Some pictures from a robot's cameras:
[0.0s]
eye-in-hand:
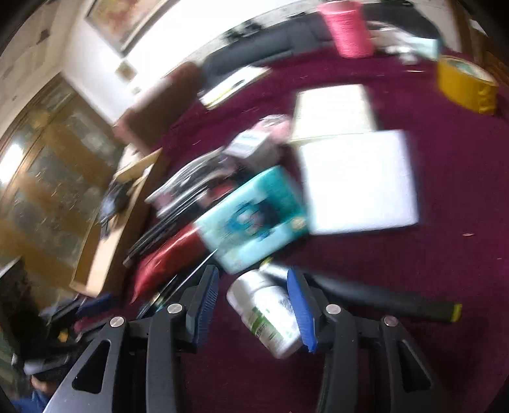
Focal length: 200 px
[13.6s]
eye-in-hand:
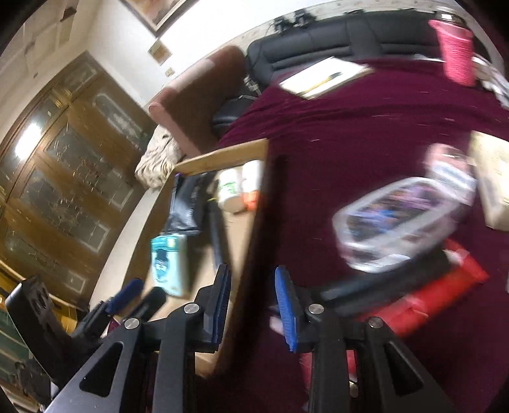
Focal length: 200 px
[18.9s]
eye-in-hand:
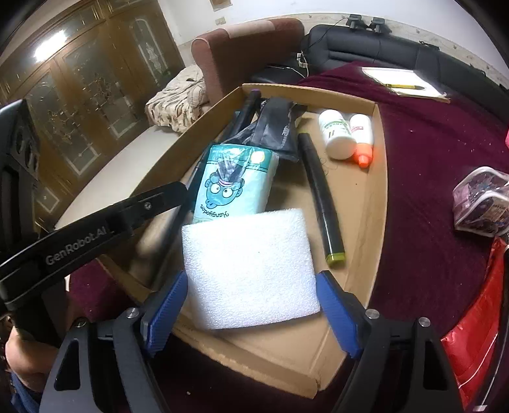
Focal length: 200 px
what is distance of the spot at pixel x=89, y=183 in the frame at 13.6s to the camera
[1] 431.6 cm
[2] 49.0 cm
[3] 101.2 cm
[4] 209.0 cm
4
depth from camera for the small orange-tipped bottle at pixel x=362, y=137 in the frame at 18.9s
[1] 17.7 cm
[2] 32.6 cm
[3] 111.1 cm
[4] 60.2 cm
1
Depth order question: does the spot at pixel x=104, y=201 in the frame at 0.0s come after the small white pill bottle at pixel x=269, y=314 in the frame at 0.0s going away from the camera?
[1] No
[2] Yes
2
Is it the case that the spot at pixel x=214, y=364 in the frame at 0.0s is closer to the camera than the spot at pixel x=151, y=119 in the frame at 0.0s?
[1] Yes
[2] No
1
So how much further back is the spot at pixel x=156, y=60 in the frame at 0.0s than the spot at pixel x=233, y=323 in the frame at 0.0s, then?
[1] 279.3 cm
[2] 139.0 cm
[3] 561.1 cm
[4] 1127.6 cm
2
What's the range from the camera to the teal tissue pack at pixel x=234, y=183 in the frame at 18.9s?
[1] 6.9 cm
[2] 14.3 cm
2
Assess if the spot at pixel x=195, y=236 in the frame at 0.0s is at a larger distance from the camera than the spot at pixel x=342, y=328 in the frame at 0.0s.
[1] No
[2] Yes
2
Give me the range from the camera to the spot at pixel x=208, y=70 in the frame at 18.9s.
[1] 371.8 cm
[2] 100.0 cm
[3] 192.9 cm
2
